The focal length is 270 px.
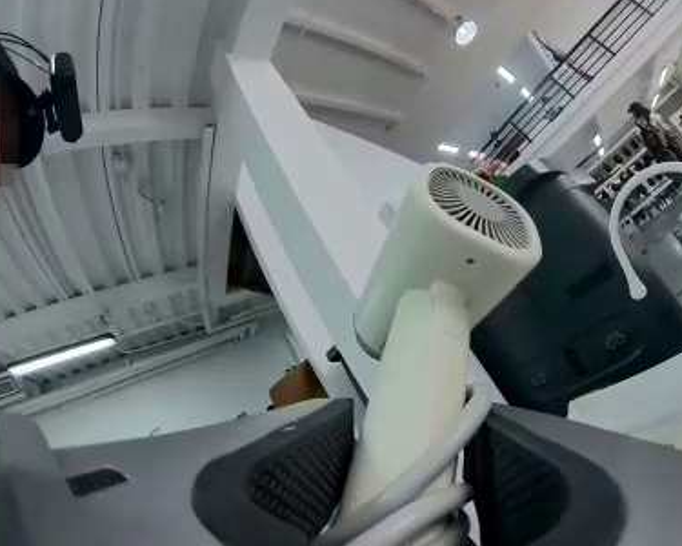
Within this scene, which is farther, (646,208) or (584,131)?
(584,131)

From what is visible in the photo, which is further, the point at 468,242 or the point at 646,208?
the point at 646,208

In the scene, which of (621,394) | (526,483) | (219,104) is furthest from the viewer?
(219,104)

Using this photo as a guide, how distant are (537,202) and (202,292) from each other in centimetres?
314.1

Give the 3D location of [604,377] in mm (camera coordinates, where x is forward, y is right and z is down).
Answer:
(454, 628, 272)

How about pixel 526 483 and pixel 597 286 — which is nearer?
pixel 526 483

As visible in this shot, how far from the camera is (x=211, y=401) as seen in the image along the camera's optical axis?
350.4 cm

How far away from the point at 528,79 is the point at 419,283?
6.866 m

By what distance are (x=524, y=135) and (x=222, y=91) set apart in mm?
5854

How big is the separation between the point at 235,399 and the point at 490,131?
7.079 metres

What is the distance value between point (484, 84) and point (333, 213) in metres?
6.344

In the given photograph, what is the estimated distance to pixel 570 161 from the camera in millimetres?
4157

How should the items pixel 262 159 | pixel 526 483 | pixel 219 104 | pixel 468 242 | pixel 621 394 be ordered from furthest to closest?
pixel 219 104
pixel 262 159
pixel 621 394
pixel 468 242
pixel 526 483

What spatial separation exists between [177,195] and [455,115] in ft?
18.907

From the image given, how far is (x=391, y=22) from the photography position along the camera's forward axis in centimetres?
356.3

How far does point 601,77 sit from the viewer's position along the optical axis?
292.6 centimetres

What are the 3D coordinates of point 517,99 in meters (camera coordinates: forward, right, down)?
(4.500, 3.609, -3.839)

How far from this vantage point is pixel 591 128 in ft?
11.453

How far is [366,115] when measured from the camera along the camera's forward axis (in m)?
4.897

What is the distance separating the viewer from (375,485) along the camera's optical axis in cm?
7.6

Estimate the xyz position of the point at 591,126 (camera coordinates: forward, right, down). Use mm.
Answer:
(3455, 4628, -2896)

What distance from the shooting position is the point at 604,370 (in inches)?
17.89

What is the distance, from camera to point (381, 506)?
67mm
